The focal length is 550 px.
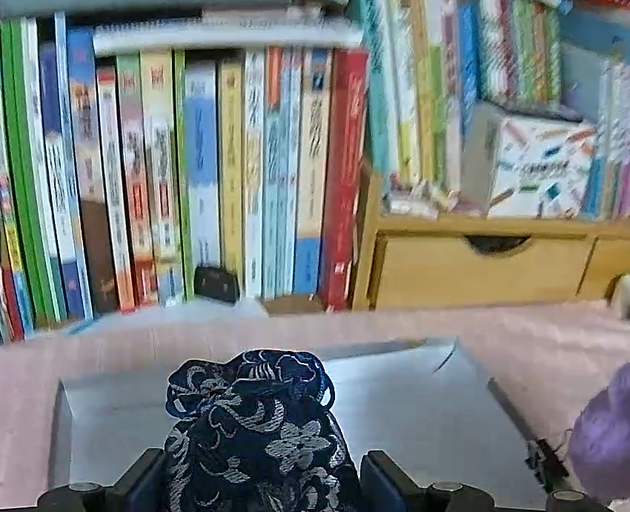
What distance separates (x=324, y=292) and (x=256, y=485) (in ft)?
1.219

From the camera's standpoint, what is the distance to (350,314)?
48.7 cm

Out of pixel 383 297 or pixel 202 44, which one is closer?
pixel 202 44

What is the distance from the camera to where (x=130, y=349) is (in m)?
0.421

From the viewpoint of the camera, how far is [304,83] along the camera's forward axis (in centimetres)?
42.8

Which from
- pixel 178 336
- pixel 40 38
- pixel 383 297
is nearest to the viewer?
pixel 40 38

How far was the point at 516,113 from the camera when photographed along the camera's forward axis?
0.460 metres

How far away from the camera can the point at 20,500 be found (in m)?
0.273

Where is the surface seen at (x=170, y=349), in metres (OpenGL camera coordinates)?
(-0.115, -0.073, -0.425)

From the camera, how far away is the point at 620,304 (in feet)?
1.752

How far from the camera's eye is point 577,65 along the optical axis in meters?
0.491

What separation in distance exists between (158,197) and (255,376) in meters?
0.299

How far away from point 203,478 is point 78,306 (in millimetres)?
367

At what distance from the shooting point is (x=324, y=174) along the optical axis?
0.467 m

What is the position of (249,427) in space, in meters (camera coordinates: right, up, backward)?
(-0.018, -0.047, -0.148)

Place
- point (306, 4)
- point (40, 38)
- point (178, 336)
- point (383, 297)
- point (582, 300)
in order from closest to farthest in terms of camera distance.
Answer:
point (40, 38) < point (306, 4) < point (178, 336) < point (383, 297) < point (582, 300)

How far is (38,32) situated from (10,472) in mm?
304

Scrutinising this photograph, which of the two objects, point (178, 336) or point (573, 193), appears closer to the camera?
point (178, 336)

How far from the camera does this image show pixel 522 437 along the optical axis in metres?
0.335

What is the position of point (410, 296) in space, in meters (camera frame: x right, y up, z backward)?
(0.085, -0.035, -0.487)

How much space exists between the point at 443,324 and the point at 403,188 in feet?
0.415

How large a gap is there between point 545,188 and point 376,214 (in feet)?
0.573
